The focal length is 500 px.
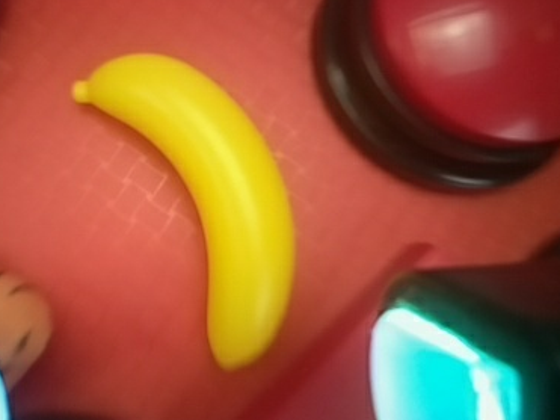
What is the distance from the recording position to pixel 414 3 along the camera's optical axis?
0.13 meters

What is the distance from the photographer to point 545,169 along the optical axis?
173mm

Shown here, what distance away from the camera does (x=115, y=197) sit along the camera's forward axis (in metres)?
0.14

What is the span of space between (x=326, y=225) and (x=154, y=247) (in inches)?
2.03

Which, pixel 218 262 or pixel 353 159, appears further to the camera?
pixel 353 159

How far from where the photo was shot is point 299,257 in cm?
15.1

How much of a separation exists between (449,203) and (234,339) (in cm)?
8.0

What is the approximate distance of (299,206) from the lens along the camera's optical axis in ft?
0.50

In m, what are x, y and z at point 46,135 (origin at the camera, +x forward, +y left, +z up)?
(0.140, 0.069, 0.022)

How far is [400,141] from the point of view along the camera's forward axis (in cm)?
14.7

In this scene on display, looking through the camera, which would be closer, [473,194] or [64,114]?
[64,114]

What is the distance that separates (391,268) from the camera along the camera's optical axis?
15.5 cm

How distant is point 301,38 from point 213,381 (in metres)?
0.11

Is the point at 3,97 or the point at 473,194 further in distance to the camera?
the point at 473,194

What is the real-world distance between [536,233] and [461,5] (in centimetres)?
7.8

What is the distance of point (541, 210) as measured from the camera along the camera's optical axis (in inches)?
6.70

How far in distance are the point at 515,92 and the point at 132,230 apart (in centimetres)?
11.0

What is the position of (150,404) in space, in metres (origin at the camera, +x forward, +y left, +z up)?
(0.138, 0.036, -0.054)

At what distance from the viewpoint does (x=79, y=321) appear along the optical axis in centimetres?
13.6

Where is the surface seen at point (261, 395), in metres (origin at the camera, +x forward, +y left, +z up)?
(0.145, 0.005, -0.052)

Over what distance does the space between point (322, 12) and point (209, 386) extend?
116 millimetres
